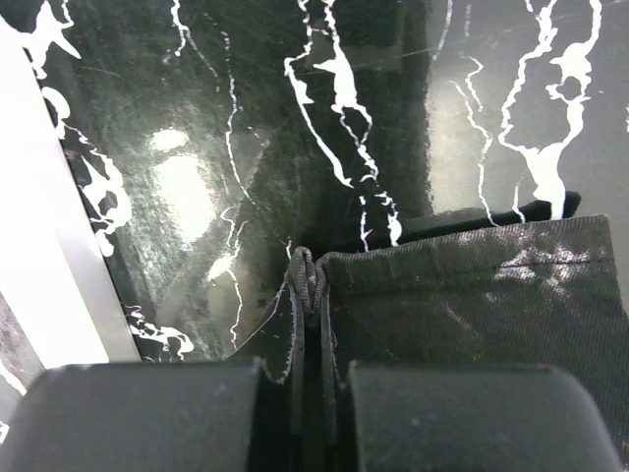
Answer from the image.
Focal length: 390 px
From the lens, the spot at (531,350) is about 14.0 centimeters away.
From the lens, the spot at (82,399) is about 3.2 centimeters away.
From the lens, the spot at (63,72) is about 11.7 centimeters away.
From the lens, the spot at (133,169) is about 13.2 centimeters away.
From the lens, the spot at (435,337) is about 14.8 centimeters away.
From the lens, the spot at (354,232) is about 14.0 centimeters away.
